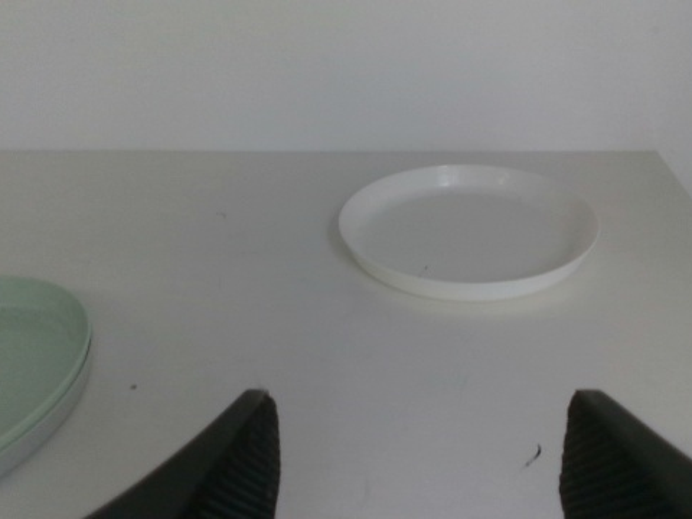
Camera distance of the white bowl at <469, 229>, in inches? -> It's 19.1in away.
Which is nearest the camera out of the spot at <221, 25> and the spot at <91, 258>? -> It's the spot at <91, 258>.
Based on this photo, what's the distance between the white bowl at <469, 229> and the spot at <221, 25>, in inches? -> Somewhere around 11.5in.
